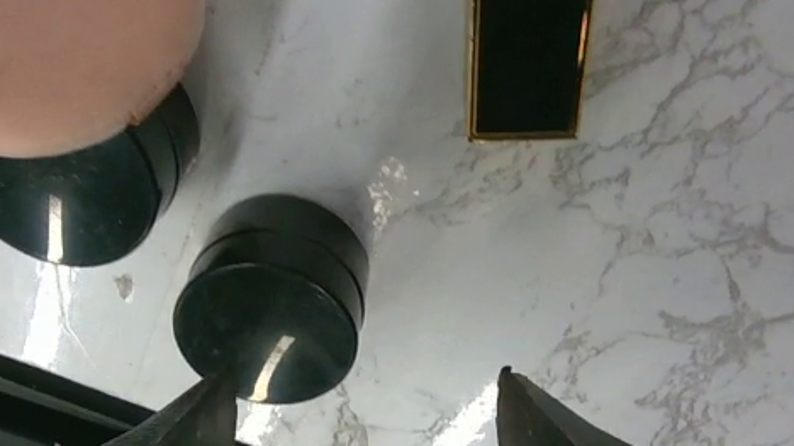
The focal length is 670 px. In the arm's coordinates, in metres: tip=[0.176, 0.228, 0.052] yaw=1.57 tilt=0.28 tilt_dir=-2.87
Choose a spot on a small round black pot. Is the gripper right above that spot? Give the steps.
Small round black pot: pixel (272, 302)
Where the gripper would land: (376, 296)
Offset right in the picture ≈ -0.023 m
Offset up in the picture ≈ 0.014 m
Picture right, in the arm's axes = (cos(yaw), sin(yaw)) = (cos(1.57), sin(1.57)) = (0.001, 1.000)
Picture up, in the arm's axes = (-sin(yaw), cos(yaw)) = (-1.000, 0.001)
Move = offset right × picture right + offset up × picture up = -0.023 × (0.001, 1.000) + 0.014 × (-1.000, 0.001) = (-0.014, -0.023) m
New position = tip + move = (0.176, 0.228) + (-0.014, -0.023) = (0.162, 0.205) m
Distance to move = √((-0.014)² + (-0.023)²) = 0.027 m
Lined up (within 0.02 m)? 0.027 ≥ 0.02, so no
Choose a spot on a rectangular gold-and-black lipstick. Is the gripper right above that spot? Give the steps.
Rectangular gold-and-black lipstick: pixel (535, 34)
Where the gripper would land: (376, 296)
Offset right in the picture ≈ 0.031 m
Offset up in the picture ≈ 0.072 m
Picture right, in the arm's axes = (cos(yaw), sin(yaw)) = (cos(1.57), sin(1.57)) = (0.001, 1.000)
Picture up, in the arm's axes = (-sin(yaw), cos(yaw)) = (-1.000, 0.001)
Move = offset right × picture right + offset up × picture up = 0.031 × (0.001, 1.000) + 0.072 × (-1.000, 0.001) = (-0.072, 0.031) m
New position = tip + move = (0.176, 0.228) + (-0.072, 0.031) = (0.104, 0.259) m
Distance to move = √((-0.072)² + 0.031²) = 0.078 m
Lined up (within 0.02 m)? 0.078 ≥ 0.02, so no
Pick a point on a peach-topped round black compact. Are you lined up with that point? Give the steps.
Peach-topped round black compact: pixel (38, 58)
Where the gripper would land: (376, 296)
Offset right in the picture ≈ -0.057 m
Offset up in the picture ≈ 0.071 m
Picture right, in the arm's axes = (cos(yaw), sin(yaw)) = (cos(1.57), sin(1.57)) = (0.001, 1.000)
Picture up, in the arm's axes = (-sin(yaw), cos(yaw)) = (-1.000, 0.001)
Move = offset right × picture right + offset up × picture up = -0.057 × (0.001, 1.000) + 0.071 × (-1.000, 0.001) = (-0.071, -0.057) m
New position = tip + move = (0.176, 0.228) + (-0.071, -0.057) = (0.105, 0.171) m
Distance to move = √((-0.071)² + (-0.057)²) = 0.091 m
Lined up (within 0.02 m)? 0.091 ≥ 0.02, so no
